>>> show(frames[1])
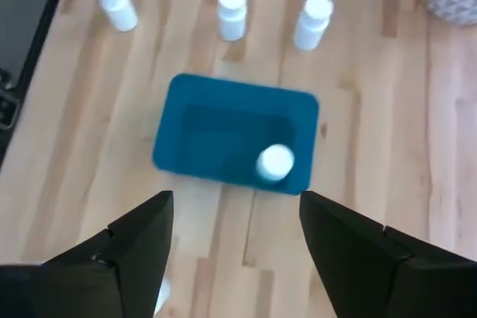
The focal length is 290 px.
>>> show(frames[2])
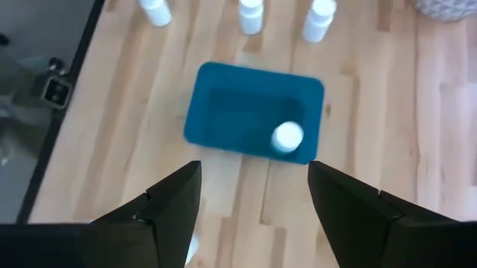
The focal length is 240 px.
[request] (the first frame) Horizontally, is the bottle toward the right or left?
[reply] Right.
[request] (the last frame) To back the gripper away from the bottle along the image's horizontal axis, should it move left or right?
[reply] Left.
